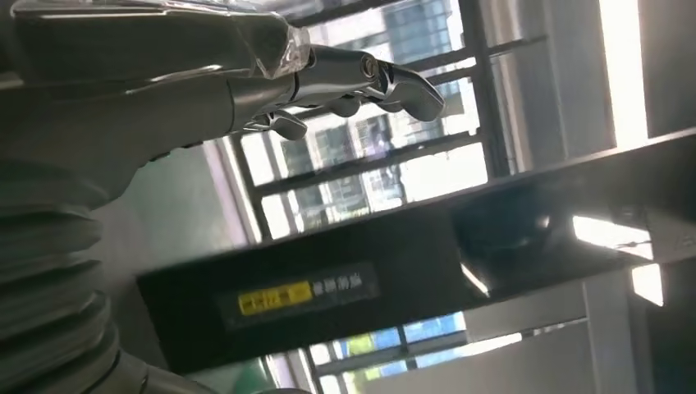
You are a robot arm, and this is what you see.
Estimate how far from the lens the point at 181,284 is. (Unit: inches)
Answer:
Looks like 17.6 in.
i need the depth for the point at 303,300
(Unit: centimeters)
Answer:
The camera is 44.0 cm from the point at 303,300.
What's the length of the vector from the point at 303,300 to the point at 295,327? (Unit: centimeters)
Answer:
4.0 cm or so.
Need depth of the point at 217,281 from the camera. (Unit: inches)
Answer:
17.5 in or so.
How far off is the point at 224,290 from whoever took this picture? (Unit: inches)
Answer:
The point at 224,290 sits about 17.5 in away.
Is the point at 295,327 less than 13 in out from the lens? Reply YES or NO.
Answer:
NO.
